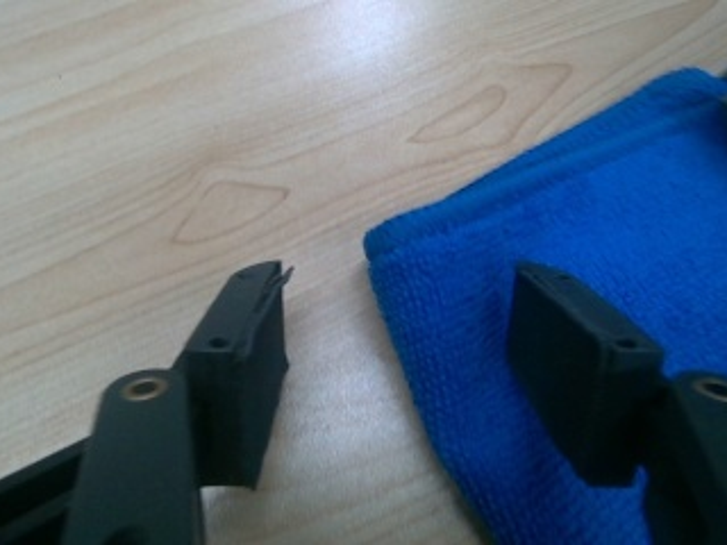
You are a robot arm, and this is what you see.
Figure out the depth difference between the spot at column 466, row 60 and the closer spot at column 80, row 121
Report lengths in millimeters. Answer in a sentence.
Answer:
Compared with the spot at column 80, row 121, the spot at column 466, row 60 is farther from the lens by 21 mm.
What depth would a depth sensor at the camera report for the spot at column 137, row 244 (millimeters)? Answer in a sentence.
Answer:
The range from the camera to the spot at column 137, row 244 is 118 mm.
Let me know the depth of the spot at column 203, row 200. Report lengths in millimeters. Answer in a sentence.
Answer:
The spot at column 203, row 200 sits 125 mm from the camera.
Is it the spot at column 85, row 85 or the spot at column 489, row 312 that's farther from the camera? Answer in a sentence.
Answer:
Ranking the spot at column 85, row 85 and the spot at column 489, row 312 by depth, the farther comes out as the spot at column 85, row 85.
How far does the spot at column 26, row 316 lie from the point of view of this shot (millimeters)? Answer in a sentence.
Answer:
The spot at column 26, row 316 lies at roughly 108 mm from the camera.
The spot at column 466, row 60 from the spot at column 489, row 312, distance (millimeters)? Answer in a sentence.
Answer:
In the real scene, the spot at column 466, row 60 and the spot at column 489, row 312 are separated by 93 mm, point to point.
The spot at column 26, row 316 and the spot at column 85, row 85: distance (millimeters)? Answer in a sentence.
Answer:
The Euclidean distance from the spot at column 26, row 316 to the spot at column 85, row 85 measures 72 mm.
